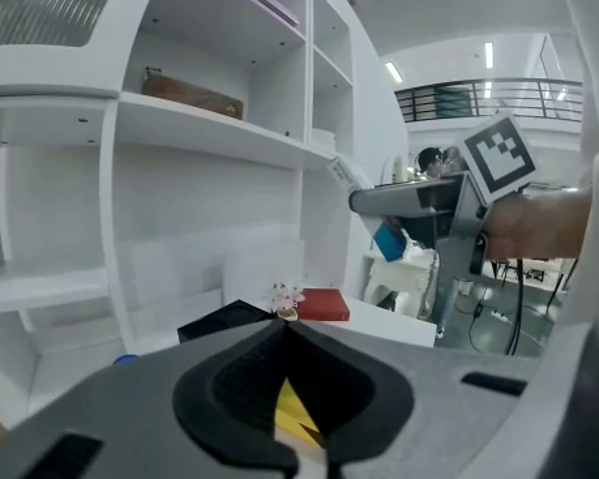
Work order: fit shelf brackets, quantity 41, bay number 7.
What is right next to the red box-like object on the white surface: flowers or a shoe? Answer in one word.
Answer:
Flowers
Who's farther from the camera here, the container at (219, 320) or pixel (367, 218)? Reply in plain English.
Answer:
Comparing the container at (219, 320) with pixel (367, 218), the object at greater depth is the container at (219, 320).
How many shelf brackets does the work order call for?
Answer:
41 brackets
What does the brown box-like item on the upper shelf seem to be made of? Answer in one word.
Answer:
Wood
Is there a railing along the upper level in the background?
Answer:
Yes, a dark railing runs along the upper level.
